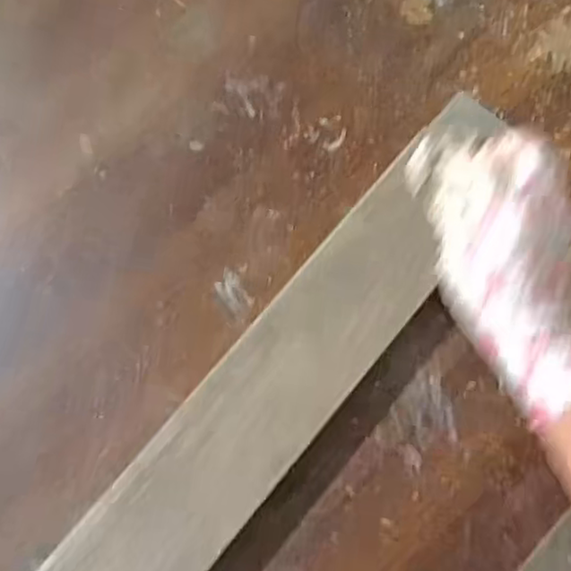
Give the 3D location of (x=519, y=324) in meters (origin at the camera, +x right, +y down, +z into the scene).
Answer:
(0.132, 0.021, 0.385)

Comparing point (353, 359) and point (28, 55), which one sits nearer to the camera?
point (353, 359)

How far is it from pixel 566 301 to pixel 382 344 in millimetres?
112

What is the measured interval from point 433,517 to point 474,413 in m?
0.068

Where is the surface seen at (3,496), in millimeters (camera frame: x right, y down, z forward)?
(-173, 127, 434)

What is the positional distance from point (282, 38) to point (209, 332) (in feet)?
0.723

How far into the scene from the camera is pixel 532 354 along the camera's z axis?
0.383m

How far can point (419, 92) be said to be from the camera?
0.479 meters

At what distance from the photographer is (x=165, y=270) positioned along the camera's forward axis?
0.458m

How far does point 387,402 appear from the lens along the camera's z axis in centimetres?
44.6

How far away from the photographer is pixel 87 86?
0.473 m

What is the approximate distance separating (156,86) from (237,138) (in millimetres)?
72

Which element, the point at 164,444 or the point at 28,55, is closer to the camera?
the point at 164,444

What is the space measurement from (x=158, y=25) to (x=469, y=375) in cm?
33.3

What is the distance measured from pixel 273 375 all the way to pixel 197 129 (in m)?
0.181

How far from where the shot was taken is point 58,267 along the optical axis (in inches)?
17.95

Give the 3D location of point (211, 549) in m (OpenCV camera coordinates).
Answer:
(-0.042, 0.147, 0.405)

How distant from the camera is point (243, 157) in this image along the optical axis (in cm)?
47.0

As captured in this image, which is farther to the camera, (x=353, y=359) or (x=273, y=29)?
(x=273, y=29)

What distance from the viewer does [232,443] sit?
16.29 inches

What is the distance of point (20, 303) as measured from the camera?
0.451m
